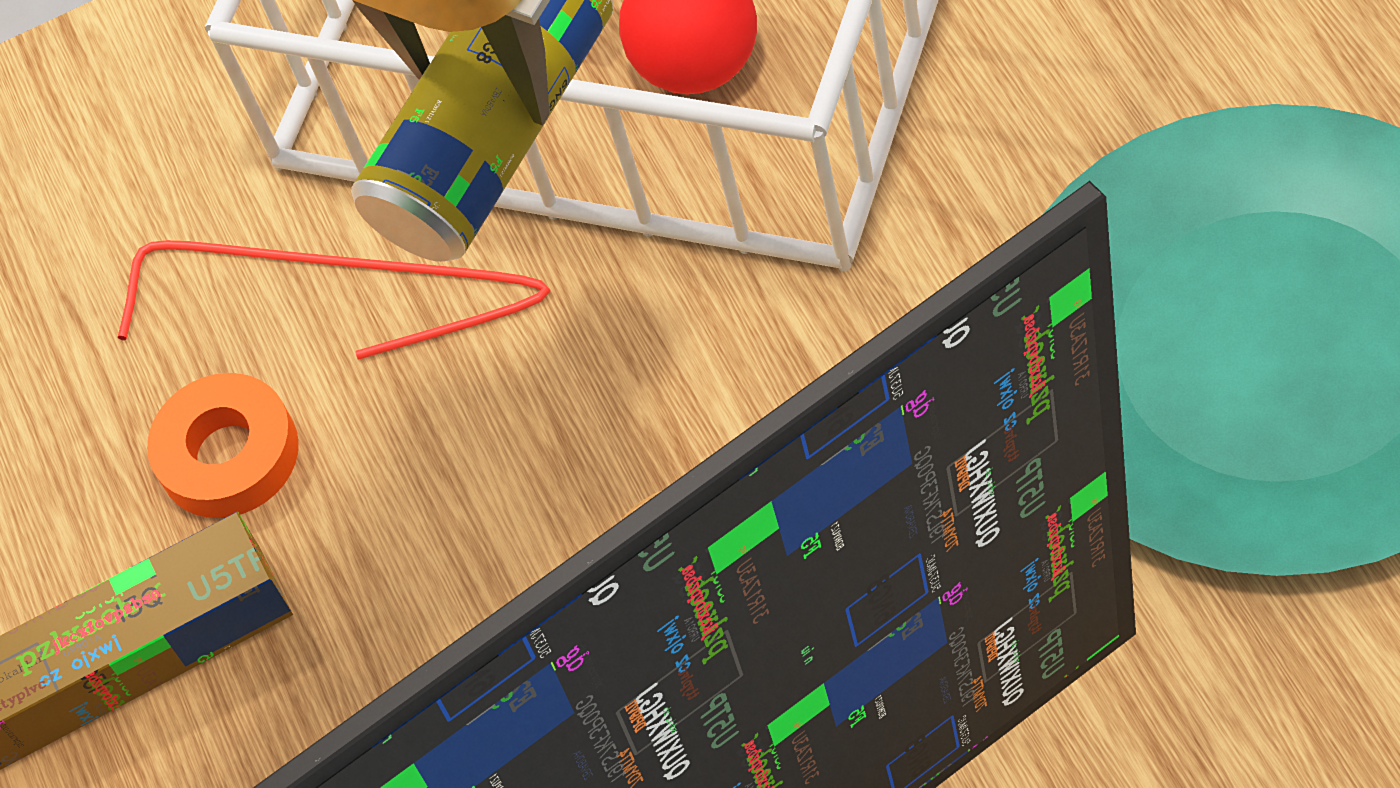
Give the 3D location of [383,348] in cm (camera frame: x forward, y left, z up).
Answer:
(146.8, 15.7, 2.3)

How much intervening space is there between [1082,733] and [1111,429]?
0.304m

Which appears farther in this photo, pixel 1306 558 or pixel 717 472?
pixel 1306 558

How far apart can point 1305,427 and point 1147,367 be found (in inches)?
3.13

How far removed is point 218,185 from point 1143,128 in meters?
0.476

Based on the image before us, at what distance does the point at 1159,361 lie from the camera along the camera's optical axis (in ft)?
4.581

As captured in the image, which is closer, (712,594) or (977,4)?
(712,594)

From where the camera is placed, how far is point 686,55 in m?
1.474

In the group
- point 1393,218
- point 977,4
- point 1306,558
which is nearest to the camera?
point 1306,558

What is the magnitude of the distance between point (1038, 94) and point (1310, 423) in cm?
23.2

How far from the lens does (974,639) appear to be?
3.591ft

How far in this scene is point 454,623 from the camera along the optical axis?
1.389 metres

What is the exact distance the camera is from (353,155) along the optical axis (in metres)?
1.501

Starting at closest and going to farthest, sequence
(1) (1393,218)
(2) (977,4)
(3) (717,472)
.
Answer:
(3) (717,472), (1) (1393,218), (2) (977,4)

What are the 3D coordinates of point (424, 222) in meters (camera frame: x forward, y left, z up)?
(1.184, 0.110, 0.068)

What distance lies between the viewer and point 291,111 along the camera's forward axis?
5.057 ft

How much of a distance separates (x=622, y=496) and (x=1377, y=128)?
0.404m

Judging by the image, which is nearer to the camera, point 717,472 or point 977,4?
point 717,472

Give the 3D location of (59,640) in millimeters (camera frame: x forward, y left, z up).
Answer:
(1373, 297, -114)

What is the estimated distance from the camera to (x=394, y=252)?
1501 millimetres

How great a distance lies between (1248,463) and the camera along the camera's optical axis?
1362 mm

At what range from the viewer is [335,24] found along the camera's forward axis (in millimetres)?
1567

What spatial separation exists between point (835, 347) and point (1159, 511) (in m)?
0.183
